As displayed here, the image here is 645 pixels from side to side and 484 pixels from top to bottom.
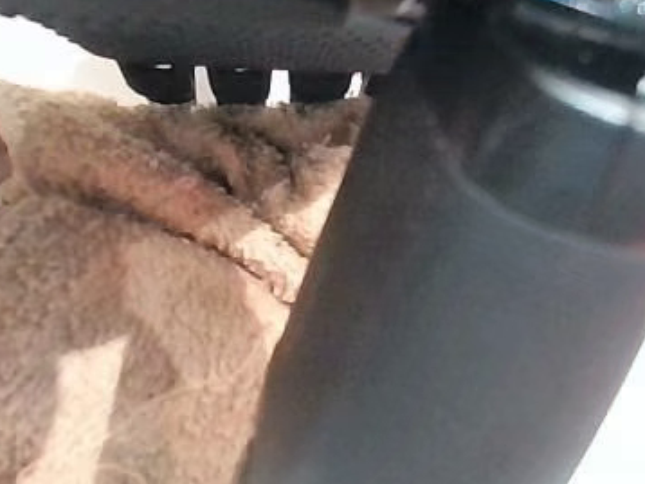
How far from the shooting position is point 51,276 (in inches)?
3.38

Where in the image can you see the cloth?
(31, 348)

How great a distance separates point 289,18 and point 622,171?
3.7 cm

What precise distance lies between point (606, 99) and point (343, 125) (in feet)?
0.185

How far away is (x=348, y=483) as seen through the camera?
67mm

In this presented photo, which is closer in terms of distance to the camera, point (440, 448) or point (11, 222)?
point (440, 448)

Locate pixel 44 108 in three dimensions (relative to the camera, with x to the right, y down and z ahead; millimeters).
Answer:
(-50, -24, 91)

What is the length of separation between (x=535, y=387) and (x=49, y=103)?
0.087 meters

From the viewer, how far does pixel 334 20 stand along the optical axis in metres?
0.061

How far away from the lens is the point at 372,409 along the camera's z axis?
63 millimetres

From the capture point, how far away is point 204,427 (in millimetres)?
89

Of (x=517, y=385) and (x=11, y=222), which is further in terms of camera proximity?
(x=11, y=222)

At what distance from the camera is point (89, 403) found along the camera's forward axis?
85 mm

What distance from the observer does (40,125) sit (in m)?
0.091

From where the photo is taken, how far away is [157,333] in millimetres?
88

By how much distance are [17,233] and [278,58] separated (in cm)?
5.2

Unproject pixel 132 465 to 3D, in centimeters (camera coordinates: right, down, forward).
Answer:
(-3.0, 3.5, 8.7)
